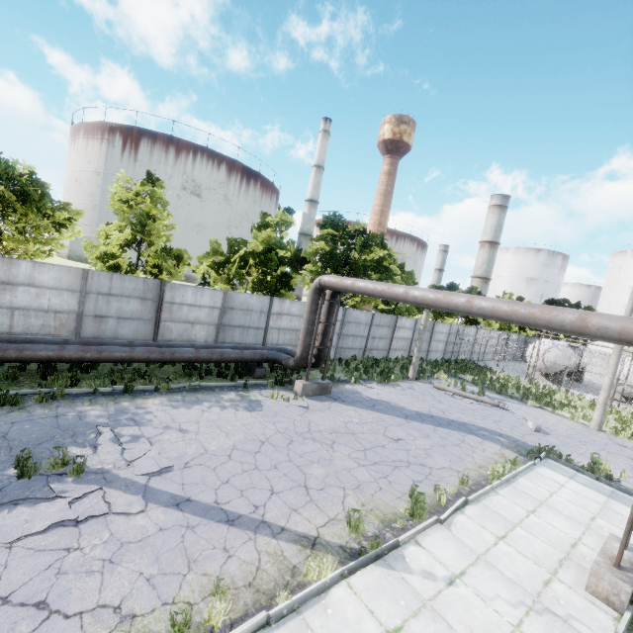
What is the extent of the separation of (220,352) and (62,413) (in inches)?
229

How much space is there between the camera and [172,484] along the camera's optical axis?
272 inches

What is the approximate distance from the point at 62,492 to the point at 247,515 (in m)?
3.51

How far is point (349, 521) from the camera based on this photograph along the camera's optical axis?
656 centimetres

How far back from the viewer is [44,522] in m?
5.32

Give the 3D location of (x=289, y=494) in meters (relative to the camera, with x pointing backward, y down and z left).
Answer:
(-7.31, 4.10, 0.63)

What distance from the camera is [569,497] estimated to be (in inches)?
380

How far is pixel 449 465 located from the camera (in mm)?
10172

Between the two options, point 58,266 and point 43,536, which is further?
point 58,266

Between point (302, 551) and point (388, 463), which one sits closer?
point (302, 551)

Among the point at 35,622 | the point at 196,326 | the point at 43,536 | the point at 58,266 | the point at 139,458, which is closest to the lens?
the point at 35,622

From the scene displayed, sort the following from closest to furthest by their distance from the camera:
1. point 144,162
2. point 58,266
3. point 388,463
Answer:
point 388,463 → point 58,266 → point 144,162

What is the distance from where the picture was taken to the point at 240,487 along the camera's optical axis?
23.7ft

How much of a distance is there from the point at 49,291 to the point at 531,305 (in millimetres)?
16013

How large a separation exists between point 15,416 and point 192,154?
75754 millimetres

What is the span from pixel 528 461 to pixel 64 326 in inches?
731

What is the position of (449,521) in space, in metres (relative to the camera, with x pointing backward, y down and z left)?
(-7.43, 4.82, -3.12)

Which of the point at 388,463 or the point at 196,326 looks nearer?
the point at 388,463

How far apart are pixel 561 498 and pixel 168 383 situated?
521 inches

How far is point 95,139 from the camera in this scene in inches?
2712

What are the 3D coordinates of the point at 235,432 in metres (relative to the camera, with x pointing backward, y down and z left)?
(-9.62, 3.53, 2.45)

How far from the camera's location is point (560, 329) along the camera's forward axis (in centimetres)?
694

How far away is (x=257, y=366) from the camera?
15234mm
